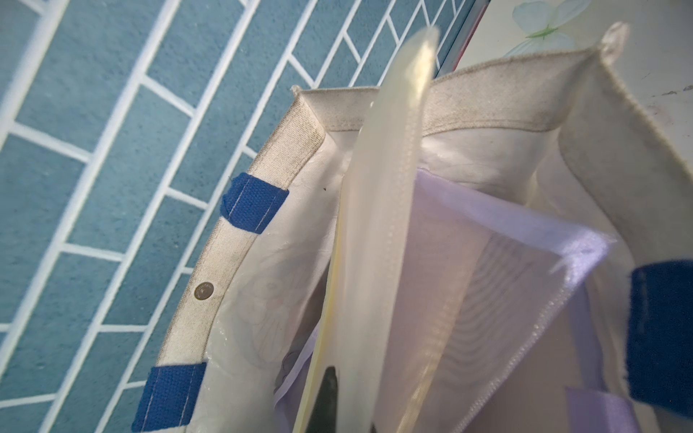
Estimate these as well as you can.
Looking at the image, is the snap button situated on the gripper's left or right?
Left
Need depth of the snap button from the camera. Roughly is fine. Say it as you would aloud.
Eighteen centimetres
